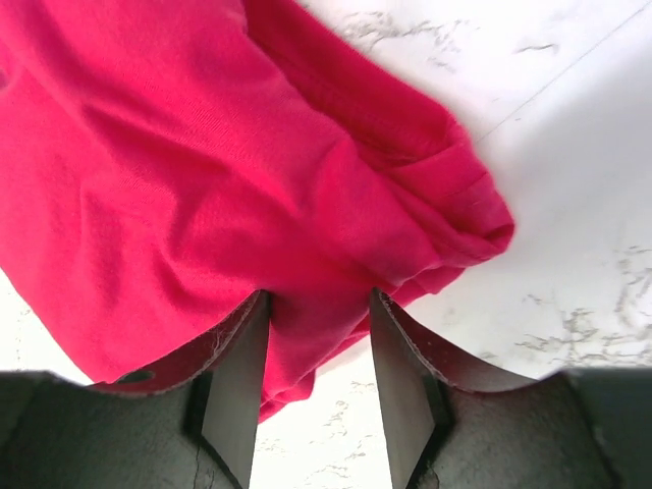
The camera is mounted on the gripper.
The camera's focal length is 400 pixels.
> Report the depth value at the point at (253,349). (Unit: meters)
0.114 meters
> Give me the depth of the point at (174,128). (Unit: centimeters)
12.8 centimeters
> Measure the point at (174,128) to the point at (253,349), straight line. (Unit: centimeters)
7.4 centimeters
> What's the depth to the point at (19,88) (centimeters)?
15.3 centimeters
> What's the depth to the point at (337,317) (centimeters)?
15.1 centimeters
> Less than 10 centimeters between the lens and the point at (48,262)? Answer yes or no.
no
